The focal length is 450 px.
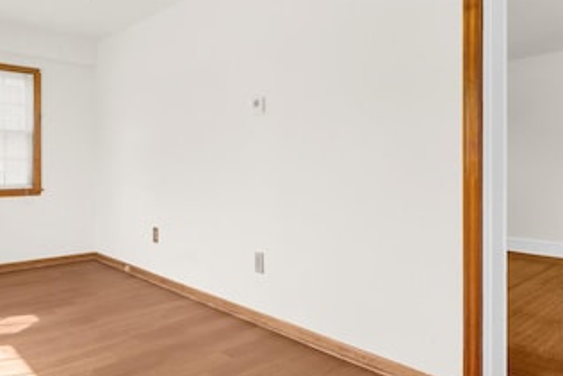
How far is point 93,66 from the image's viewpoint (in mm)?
5155

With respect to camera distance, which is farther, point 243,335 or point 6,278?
point 6,278

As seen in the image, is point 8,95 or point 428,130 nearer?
point 428,130

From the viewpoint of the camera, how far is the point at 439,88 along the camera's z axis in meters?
2.08

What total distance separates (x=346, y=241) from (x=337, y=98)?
0.81 meters

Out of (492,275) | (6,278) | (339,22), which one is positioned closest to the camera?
(492,275)

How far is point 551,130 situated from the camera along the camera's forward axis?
5.24 meters

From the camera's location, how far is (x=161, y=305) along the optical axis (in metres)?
3.54

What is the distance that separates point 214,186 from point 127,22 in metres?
2.11

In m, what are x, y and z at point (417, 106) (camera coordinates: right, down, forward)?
(0.67, -0.40, 2.17)

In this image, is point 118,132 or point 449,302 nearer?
point 449,302

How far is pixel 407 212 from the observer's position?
2.25m

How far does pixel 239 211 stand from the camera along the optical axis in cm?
329

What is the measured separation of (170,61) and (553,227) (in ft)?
15.2

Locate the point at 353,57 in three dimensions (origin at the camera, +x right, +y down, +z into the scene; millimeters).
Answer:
(403, -721, 2456)

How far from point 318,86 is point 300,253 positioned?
3.37 ft

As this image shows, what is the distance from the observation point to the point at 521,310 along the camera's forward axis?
3.27 metres

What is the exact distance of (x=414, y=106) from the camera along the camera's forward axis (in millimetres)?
2191

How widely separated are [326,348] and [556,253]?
12.7 feet

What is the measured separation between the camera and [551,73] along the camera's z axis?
5.15m

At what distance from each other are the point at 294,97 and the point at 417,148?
938 mm

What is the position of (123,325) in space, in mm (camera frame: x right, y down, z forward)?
(-1043, 907, 3117)

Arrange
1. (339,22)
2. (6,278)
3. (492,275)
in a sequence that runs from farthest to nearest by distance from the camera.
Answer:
(6,278) → (339,22) → (492,275)
